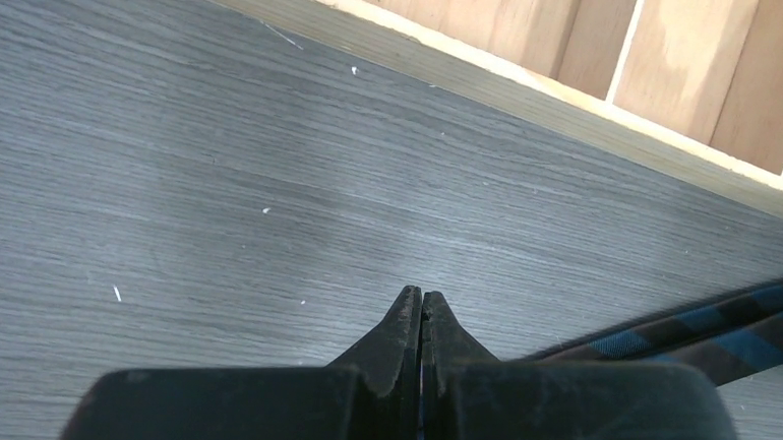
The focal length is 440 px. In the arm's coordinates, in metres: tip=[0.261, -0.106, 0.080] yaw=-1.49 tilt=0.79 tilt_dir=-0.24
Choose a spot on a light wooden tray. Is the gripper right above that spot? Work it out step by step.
Light wooden tray: at (716, 80)
Where the gripper would land: (379, 266)
Gap right in the picture ≈ 0.192 m
Gap up in the picture ≈ 0.098 m
Picture right, in the arm's axes = (cos(yaw), sin(yaw)) = (cos(-1.49), sin(-1.49)) = (0.081, -0.997)
Picture up, in the arm's axes = (-sin(yaw), cos(yaw)) = (0.997, 0.081)
Move = gap right × picture right + gap up × picture up = 0.192 × (0.081, -0.997) + 0.098 × (0.997, 0.081) = (0.113, -0.183) m
Target = tip + move = (0.261, -0.106) + (0.113, -0.183) = (0.374, -0.289) m
Length of the move = √(0.113² + (-0.183)²) = 0.215 m
Lined up (within 0.02 m)? 0.215 ≥ 0.02, so no
